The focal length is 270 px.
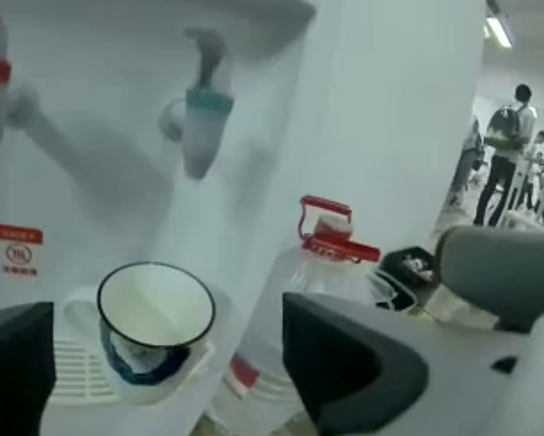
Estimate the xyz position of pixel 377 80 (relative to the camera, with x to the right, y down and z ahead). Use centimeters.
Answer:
(27.2, -31.2, 61.7)

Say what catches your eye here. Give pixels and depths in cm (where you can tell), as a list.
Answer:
- white cup (153, 321)
- blue tap (205, 96): 12.1 cm
- person (516, 134)

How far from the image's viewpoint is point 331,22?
0.16 m

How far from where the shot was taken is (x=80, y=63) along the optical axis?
0.10 m

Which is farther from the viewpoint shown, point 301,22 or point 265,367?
point 265,367

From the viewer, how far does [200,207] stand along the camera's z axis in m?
0.21

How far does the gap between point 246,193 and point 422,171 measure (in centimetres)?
93.6

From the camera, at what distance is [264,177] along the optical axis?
19.9 centimetres

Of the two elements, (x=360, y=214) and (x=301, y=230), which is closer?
(x=301, y=230)

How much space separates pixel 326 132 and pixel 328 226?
0.23 meters

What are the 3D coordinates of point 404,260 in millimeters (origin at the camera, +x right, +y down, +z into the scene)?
(508, 168, 1072)

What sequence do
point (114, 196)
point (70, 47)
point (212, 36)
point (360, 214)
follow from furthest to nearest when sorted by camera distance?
point (360, 214)
point (114, 196)
point (212, 36)
point (70, 47)

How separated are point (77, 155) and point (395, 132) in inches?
31.35

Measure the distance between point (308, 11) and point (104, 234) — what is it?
0.21 metres

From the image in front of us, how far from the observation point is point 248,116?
0.601ft

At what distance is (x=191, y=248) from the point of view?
0.22 meters

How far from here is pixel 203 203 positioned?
0.21 metres

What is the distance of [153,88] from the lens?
0.14 metres
